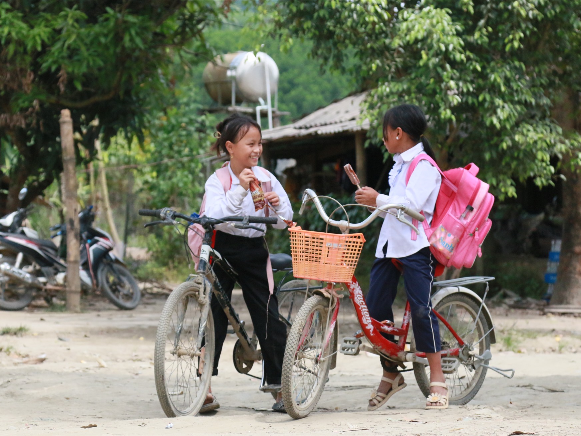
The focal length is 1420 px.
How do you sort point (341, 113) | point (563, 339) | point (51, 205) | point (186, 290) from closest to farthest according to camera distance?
point (186, 290), point (563, 339), point (341, 113), point (51, 205)

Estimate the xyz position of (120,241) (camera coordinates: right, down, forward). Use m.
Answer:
(-4.94, 0.68, 41.32)

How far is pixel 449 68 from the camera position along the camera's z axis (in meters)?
14.7

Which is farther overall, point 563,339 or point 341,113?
point 341,113

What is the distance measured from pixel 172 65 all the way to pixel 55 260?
17.3 ft

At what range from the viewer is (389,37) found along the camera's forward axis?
16.0 meters

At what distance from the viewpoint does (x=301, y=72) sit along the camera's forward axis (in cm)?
8000

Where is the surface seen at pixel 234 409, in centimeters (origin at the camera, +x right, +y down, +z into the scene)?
(-34, 115, 853)

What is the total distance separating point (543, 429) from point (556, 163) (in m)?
16.8

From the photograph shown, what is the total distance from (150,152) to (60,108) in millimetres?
15409

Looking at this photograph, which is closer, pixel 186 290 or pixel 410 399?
pixel 186 290

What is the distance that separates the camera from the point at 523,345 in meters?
14.3

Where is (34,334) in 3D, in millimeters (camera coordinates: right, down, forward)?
(-2510, 1142, 13916)

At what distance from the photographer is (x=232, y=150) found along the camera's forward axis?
7.92 m

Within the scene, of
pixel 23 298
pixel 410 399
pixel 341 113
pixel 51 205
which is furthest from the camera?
pixel 51 205

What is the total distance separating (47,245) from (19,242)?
1035 millimetres

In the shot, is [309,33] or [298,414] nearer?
[298,414]

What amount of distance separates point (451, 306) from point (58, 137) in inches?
552

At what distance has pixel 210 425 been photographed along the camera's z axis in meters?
6.99

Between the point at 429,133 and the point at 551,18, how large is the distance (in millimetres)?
2046

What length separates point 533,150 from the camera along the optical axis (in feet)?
50.8

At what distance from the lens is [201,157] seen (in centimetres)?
3636

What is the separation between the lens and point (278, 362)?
8.24 metres
